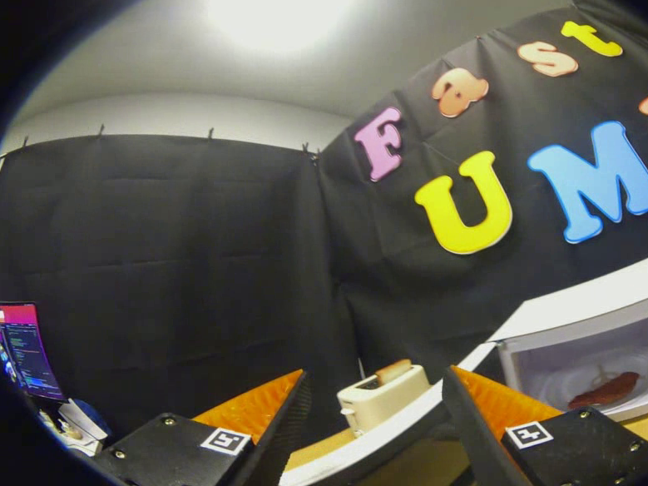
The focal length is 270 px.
[request] How much is the distance from the surface at (344,151) to the surface at (205,157)? Answer in m. Number only.
[reply] 0.662
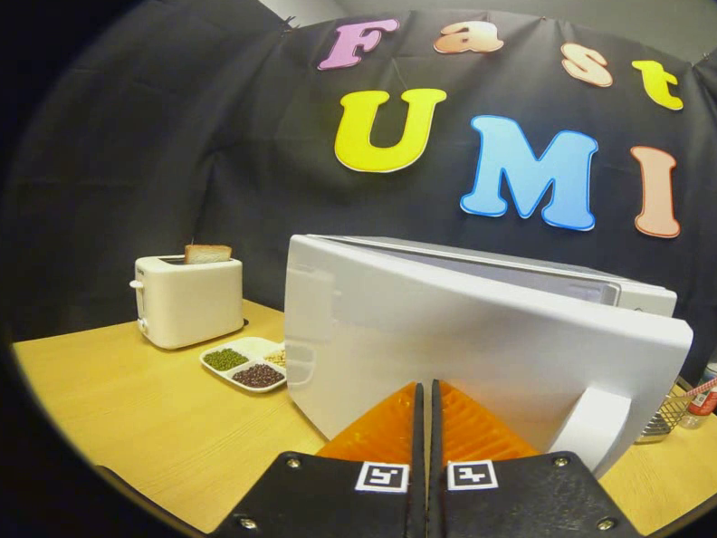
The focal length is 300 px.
[request] How much is the distance from the white toaster at (187,301) to the surface at (550,152)? Answer in m. Number only.
[reply] 0.857
